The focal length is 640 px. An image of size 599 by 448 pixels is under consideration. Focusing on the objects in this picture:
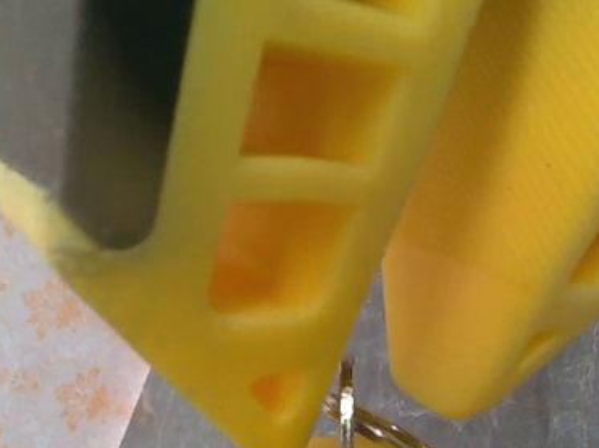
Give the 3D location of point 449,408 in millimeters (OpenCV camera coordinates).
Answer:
(19, 23, 79)

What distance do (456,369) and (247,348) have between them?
0.115 feet

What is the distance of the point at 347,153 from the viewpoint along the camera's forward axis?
0.05 meters

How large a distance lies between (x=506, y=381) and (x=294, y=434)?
2.8cm

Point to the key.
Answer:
(344,429)

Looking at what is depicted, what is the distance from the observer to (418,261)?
0.08m

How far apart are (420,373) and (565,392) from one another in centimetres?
25.0

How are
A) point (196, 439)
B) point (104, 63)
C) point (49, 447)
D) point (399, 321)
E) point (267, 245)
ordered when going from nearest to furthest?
point (104, 63) < point (267, 245) < point (399, 321) < point (196, 439) < point (49, 447)

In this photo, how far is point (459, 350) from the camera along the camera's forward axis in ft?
0.25

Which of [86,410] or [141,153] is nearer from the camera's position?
[141,153]

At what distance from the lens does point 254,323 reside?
2.01 inches

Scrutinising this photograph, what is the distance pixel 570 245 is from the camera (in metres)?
0.06

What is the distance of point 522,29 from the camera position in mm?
65

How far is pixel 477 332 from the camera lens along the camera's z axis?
0.07m

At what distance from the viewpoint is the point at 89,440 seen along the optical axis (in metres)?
0.60

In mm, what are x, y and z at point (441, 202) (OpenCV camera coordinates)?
(17, -3, 76)

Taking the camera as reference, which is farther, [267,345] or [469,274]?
[469,274]

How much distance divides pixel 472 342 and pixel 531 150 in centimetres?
2.4
